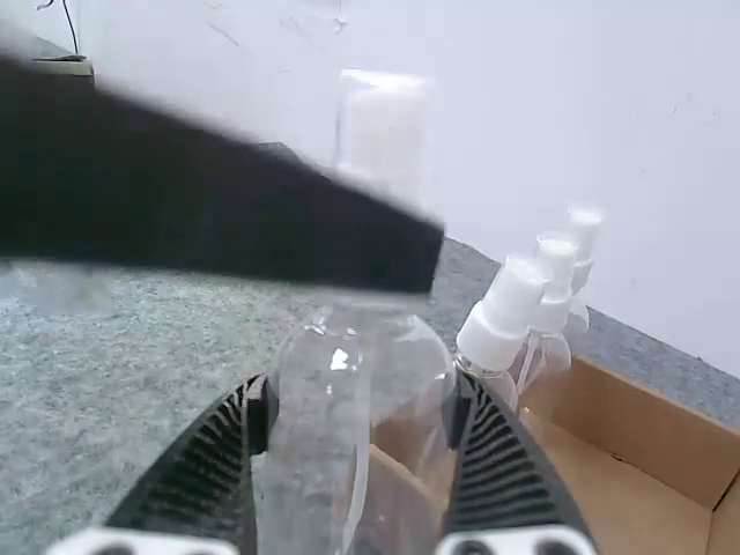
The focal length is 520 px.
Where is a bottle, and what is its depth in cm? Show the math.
Position in the image: (491, 335)
Endpoints: (466, 318), (526, 334)
Size in the image = √((526 − 466)² + (334 − 318)²) = 62 px
Physical size ≈ 2.2 cm
Depth = focal length × physical size ÷ size in the image = 520 × 2.2 ÷ 62 = 18.5 cm
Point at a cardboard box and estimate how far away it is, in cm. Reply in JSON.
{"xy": [649, 467], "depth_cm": 29.1}
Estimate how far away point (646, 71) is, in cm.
39.3
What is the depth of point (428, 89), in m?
0.519
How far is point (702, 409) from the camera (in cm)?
35.5
